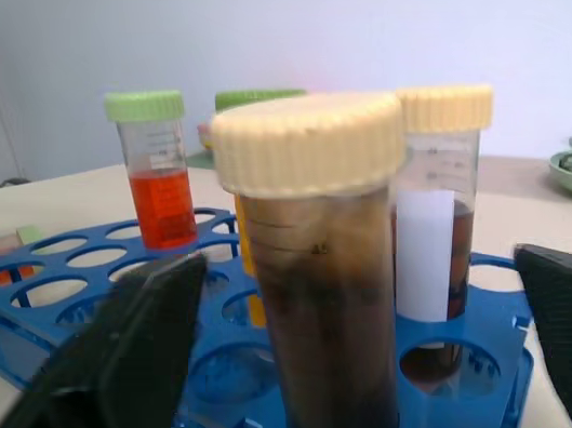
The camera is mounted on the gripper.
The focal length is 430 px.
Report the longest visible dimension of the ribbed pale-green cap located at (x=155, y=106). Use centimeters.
Around 3.5 cm
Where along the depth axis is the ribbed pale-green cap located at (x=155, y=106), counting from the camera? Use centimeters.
Around 19.3 cm
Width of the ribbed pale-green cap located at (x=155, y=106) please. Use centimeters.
Around 1.4 cm
